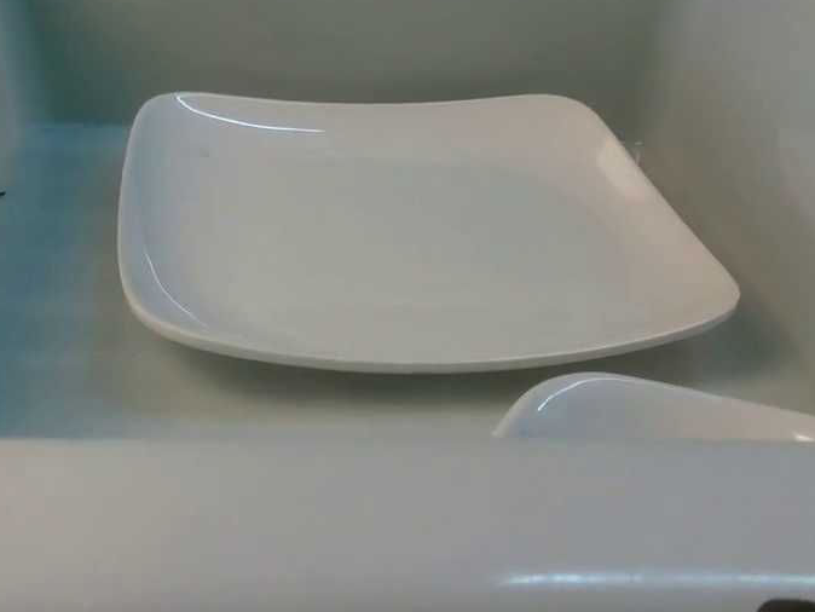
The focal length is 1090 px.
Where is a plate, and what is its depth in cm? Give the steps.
Position in the image: (399, 234)
Opposite edges: (117, 232), (695, 236)
Apparent span = √((695 - 117)² + (236 - 232)²) = 578 px
Physical span ≈ 26.0 cm
Distance from the camera = focal length × physical span / apparent span = 1090 × 26.0 / 578 = 49.0 cm
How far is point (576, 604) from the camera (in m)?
0.119
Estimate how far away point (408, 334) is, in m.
0.429
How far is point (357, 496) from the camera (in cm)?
12.6
